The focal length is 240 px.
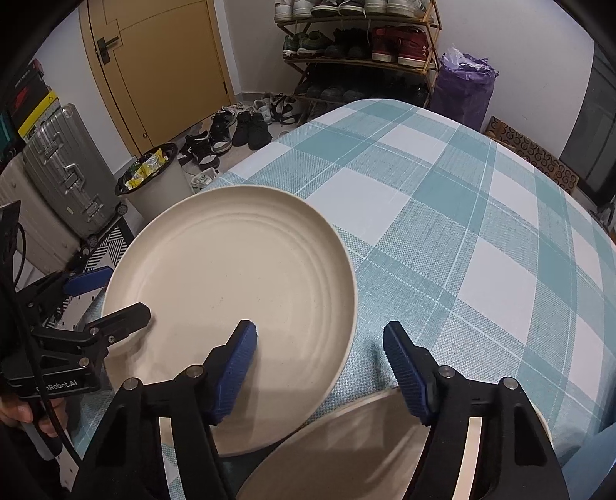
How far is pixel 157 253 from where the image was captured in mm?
174

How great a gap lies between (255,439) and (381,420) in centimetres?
6.6

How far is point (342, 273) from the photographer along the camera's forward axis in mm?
140

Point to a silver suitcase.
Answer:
(69, 173)

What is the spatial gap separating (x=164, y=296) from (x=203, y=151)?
1106mm

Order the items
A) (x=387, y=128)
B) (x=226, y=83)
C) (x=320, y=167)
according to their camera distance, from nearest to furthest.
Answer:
(x=320, y=167) → (x=387, y=128) → (x=226, y=83)

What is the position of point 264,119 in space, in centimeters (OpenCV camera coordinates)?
(-30.8, -83.2, 112.4)

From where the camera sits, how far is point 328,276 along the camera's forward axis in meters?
0.151

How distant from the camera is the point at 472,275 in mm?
159

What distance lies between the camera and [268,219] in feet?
0.595

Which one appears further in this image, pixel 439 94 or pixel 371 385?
pixel 439 94

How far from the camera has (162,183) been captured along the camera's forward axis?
0.590 metres

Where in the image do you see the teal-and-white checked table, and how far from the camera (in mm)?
[462, 231], 181 mm

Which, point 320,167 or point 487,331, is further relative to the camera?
point 320,167

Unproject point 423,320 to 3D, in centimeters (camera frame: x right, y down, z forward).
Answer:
(7.0, 3.6, 14.4)

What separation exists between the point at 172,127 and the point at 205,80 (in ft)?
1.424

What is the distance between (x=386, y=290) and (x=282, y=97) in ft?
4.603

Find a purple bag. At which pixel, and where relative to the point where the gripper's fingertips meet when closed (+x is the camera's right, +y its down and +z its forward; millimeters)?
(462, 89), offset (431, -574, 331)

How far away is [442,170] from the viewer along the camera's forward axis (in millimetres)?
227

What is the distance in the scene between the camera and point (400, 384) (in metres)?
0.090
